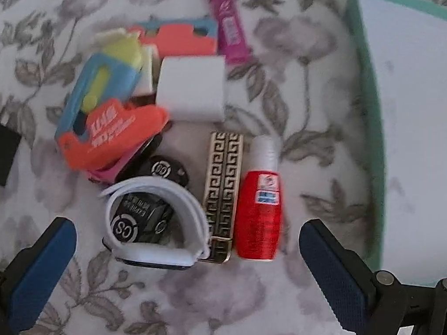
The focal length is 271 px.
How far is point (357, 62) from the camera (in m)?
0.18
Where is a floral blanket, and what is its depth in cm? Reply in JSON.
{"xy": [269, 314], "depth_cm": 14.3}
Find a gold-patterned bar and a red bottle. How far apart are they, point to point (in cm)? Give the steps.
Gold-patterned bar: at (223, 196), depth ≈ 15.8 cm
Red bottle: at (260, 218), depth ≈ 14.6 cm
Difference across the image ≈ 2.3 cm
Depth difference = 15.8 - 14.6 = 1.2 cm
Distance = sqrt(difference across the image^2 + depth difference^2) = sqrt(2.3^2 + 1.2^2) = 2.6 cm
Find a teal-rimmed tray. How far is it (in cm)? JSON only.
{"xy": [367, 95], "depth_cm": 15.7}
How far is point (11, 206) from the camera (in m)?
0.20
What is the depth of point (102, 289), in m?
0.17
